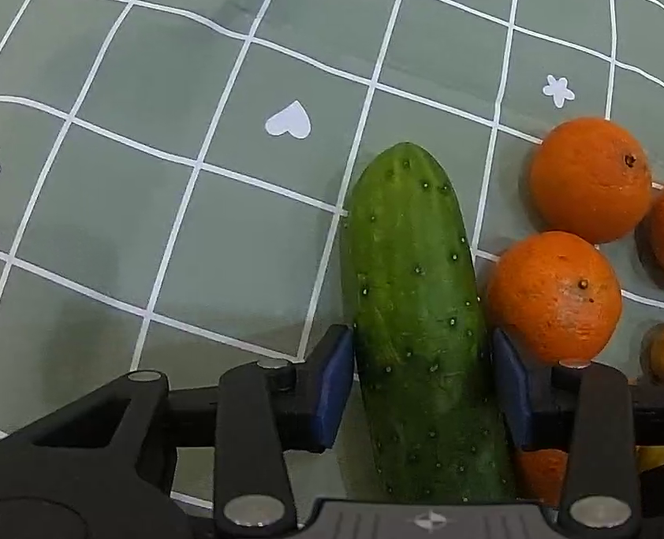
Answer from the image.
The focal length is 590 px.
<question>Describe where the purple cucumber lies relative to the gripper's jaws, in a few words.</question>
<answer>The cucumber is green; it's between the jaws.</answer>
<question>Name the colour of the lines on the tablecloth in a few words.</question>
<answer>White</answer>
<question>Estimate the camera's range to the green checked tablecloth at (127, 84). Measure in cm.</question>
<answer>18.7 cm</answer>
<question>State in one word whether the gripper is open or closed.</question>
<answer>Open</answer>
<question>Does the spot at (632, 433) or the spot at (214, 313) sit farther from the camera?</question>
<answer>The spot at (214, 313)</answer>
